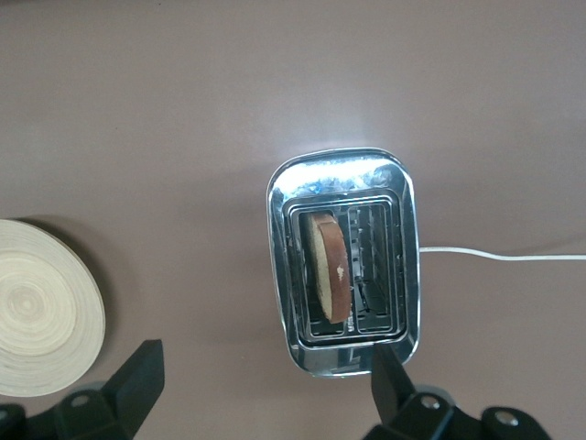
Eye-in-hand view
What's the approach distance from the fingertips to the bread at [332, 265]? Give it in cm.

15.9

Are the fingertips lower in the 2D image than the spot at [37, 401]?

no

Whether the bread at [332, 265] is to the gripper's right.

yes

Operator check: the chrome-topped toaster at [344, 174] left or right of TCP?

right

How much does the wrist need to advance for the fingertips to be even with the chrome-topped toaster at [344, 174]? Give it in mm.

203

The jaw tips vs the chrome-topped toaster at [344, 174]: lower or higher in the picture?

lower

